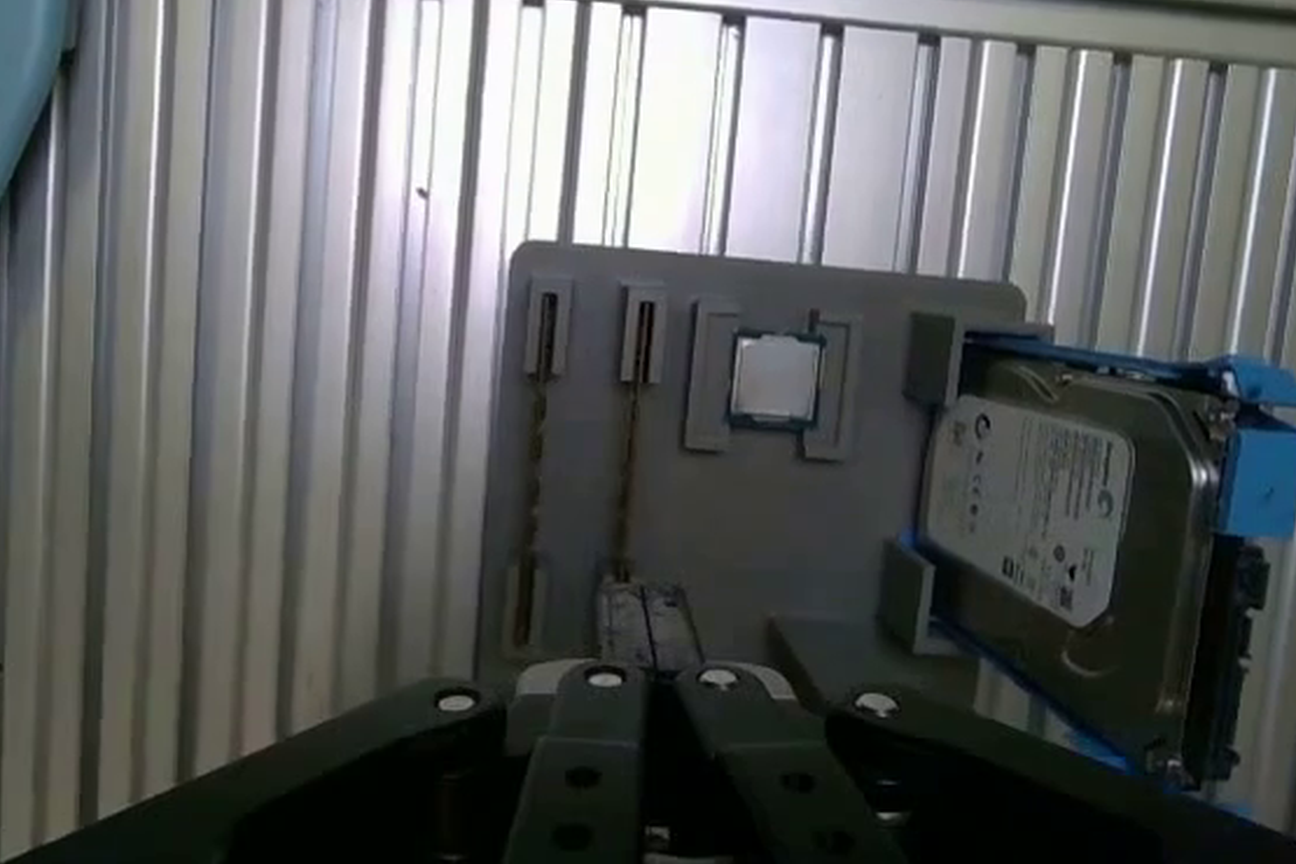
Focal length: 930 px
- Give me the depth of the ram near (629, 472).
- 36.3 cm
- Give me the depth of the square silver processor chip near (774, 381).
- 35.5 cm
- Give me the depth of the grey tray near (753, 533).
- 37.1 cm
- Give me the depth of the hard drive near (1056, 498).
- 28.1 cm
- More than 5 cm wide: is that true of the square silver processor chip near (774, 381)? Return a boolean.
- False
